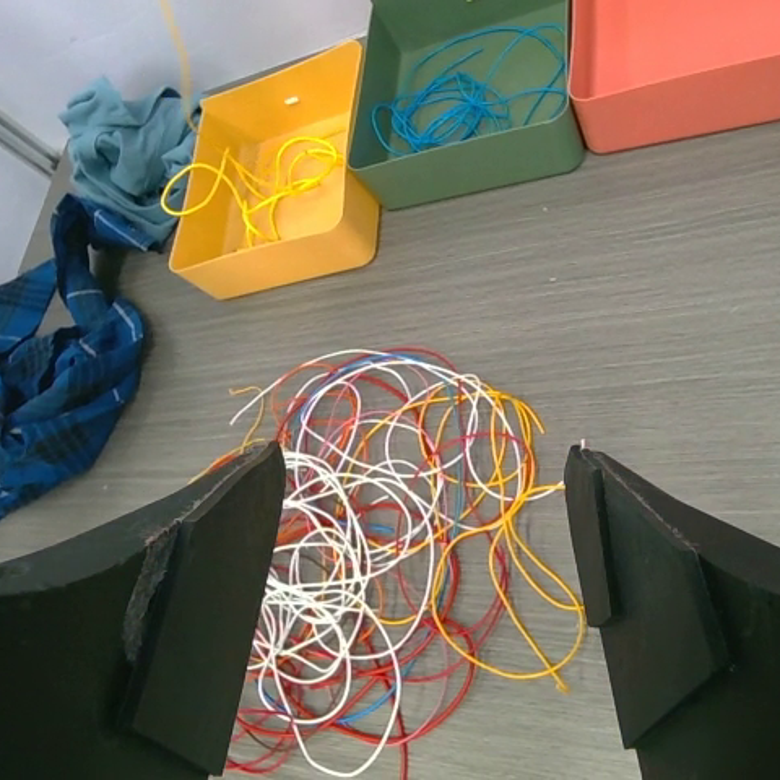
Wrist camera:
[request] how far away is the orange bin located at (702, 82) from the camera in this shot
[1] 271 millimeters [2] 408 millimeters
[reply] [2]
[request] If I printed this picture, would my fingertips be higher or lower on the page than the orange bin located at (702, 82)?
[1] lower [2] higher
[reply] [1]
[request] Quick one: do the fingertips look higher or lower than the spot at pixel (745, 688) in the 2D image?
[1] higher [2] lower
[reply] [1]
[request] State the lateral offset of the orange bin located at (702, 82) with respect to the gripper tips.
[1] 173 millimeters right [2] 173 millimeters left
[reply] [1]
